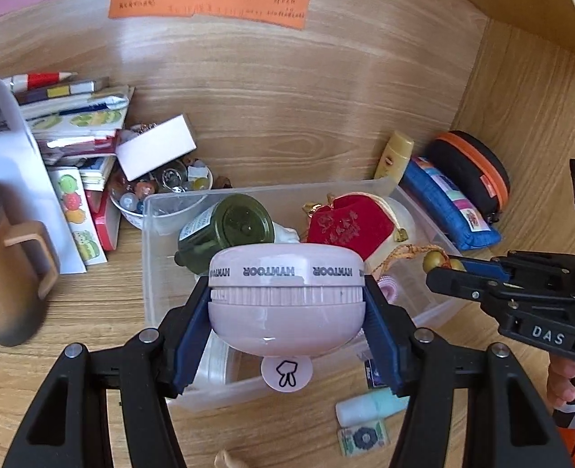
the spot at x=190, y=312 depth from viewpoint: 9.0 cm.
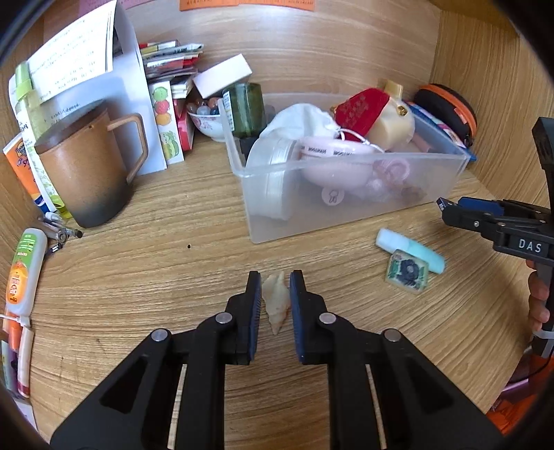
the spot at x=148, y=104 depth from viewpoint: 17.1 cm.
